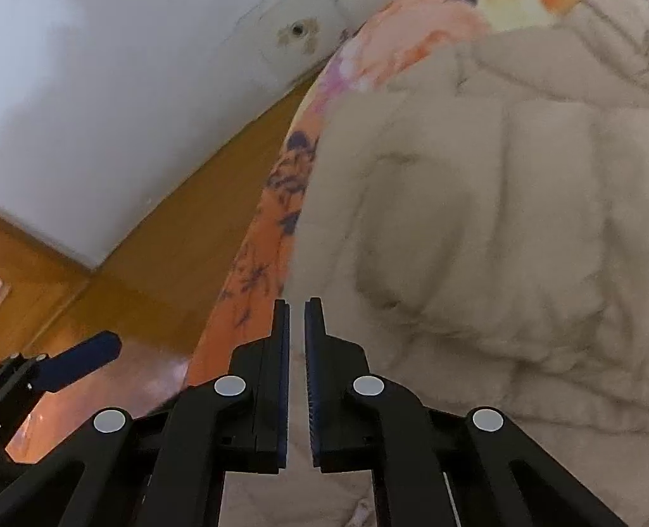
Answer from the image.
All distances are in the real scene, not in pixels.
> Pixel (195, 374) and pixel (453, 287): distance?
Approximately 178 mm.
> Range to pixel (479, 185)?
The depth is 161 mm.
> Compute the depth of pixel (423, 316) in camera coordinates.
Around 151 mm.
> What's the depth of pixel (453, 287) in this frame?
Somewhere near 149 mm.
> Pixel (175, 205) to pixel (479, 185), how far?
About 313 mm, straight-line.
